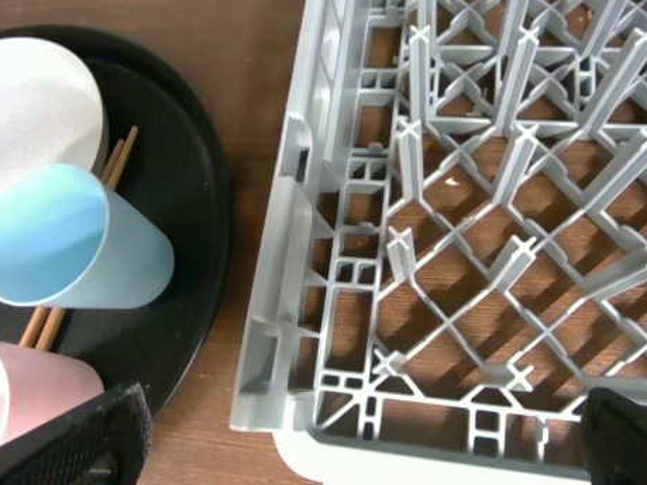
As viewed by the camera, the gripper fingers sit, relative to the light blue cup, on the right.
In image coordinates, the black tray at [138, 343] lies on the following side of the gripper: left.
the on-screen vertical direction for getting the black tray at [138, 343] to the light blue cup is up
